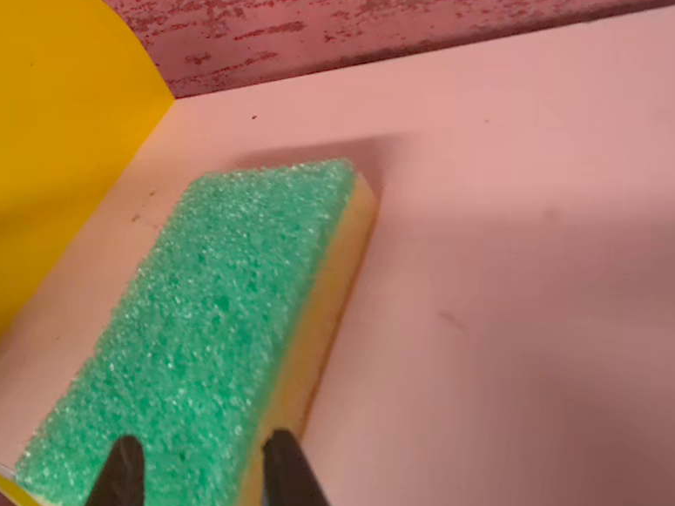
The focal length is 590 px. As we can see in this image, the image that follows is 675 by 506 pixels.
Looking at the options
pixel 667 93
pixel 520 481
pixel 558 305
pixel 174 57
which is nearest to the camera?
pixel 520 481

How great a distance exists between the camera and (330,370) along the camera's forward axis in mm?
173

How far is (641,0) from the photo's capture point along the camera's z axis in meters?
0.337

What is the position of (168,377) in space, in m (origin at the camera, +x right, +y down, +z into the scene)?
(-0.047, 0.032, 0.164)

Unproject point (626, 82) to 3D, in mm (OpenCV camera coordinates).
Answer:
(87, -52, 204)

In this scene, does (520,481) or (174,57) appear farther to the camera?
(174,57)

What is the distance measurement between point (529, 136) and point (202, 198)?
11.0cm

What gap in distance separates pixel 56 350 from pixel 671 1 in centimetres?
33.9

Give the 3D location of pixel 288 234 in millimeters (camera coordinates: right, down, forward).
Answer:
(-16, -6, 183)

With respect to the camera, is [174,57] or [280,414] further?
[174,57]

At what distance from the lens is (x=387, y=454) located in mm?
154

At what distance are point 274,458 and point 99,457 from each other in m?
0.086

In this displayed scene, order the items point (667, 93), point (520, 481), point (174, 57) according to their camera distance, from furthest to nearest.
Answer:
point (174, 57) → point (667, 93) → point (520, 481)

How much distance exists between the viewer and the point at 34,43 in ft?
0.803

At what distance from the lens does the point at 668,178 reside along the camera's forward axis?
17.6cm

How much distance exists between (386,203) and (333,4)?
0.232 meters

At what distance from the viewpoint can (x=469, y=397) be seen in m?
0.157

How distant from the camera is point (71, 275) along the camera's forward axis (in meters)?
0.250

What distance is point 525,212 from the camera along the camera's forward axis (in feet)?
0.609

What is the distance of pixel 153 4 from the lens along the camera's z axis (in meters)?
0.440

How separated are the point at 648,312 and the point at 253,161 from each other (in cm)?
15.2

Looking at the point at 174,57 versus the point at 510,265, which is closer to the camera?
the point at 510,265

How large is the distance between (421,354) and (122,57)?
8.68 inches
